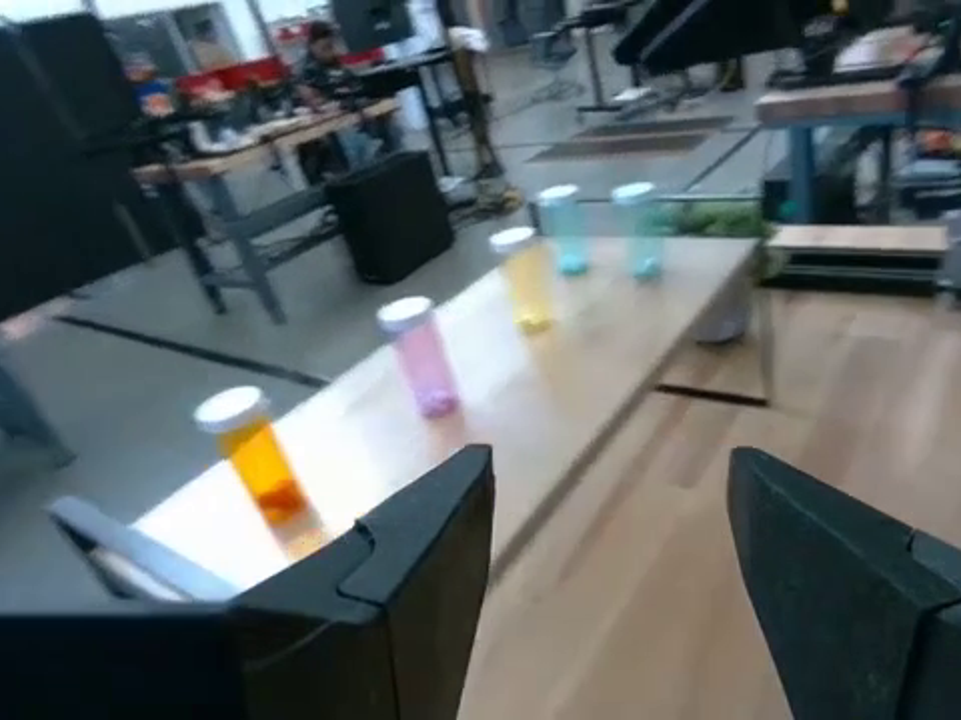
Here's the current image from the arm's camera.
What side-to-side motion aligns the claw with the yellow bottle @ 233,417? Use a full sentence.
Measured left/right from the fingertips, the yellow bottle @ 233,417 sits 14.9 cm to the left.
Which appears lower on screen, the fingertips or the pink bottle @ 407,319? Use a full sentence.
In the picture, the fingertips appear lower than the pink bottle @ 407,319.
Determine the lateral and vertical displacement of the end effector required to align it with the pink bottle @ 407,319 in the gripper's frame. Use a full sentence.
In the gripper's frame, pointing the fingers straight at the pink bottle @ 407,319 calls for a shift of 8.9 cm to the left and 3.3 cm down.
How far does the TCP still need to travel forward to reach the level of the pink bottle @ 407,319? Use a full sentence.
Moving straight along its axis, the tool tip reaches the level of the pink bottle @ 407,319 after 21.4 cm.
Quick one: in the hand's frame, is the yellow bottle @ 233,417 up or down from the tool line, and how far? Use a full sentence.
In gripper coordinates, the vertical correction needed to align with the yellow bottle @ 233,417 is 5.7 cm down.
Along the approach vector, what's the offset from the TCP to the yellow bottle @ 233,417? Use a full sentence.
The remaining forward travel before the fingers are even with the yellow bottle @ 233,417 is 14.8 cm.
